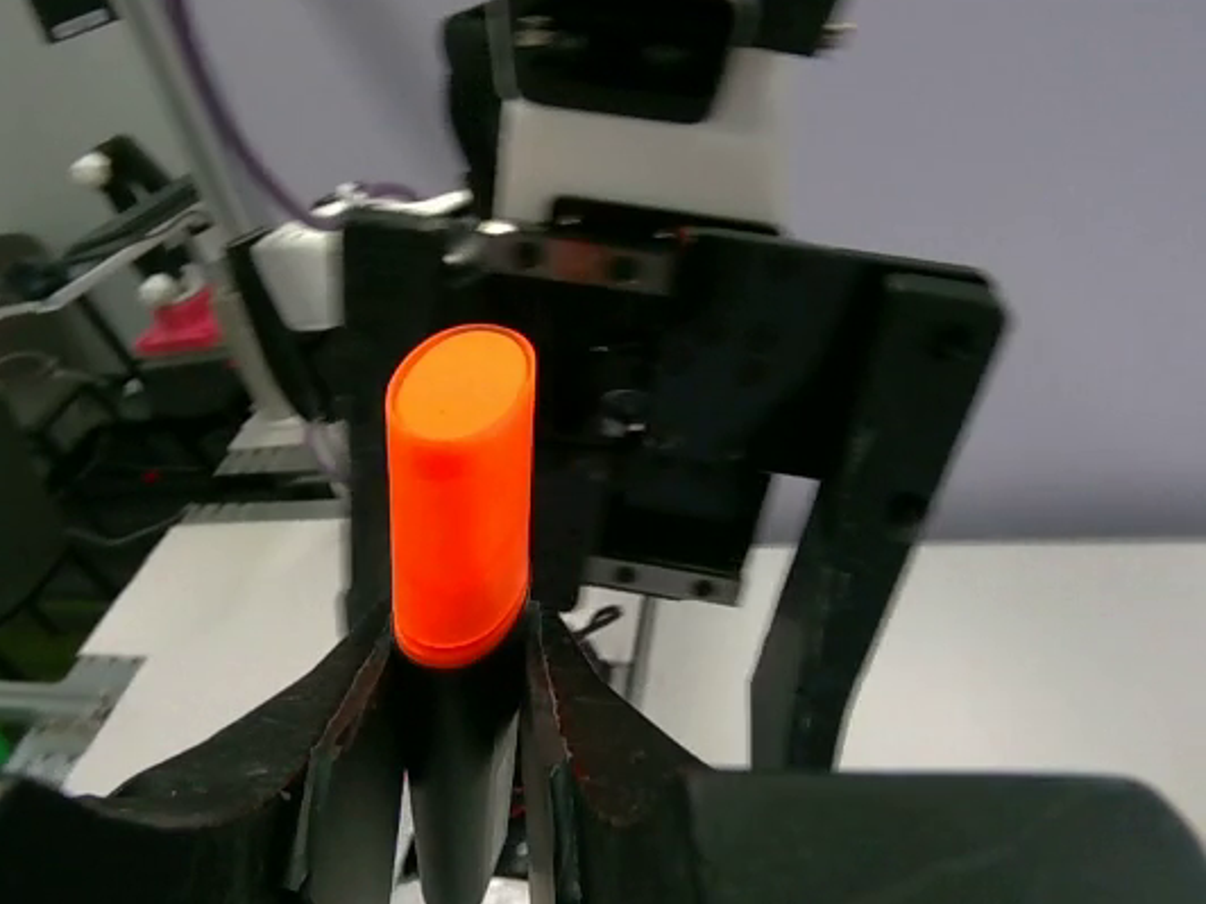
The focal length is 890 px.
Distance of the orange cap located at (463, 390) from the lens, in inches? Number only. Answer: 4.1
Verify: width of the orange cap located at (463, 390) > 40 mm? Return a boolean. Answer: False
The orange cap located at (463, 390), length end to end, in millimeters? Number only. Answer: 45
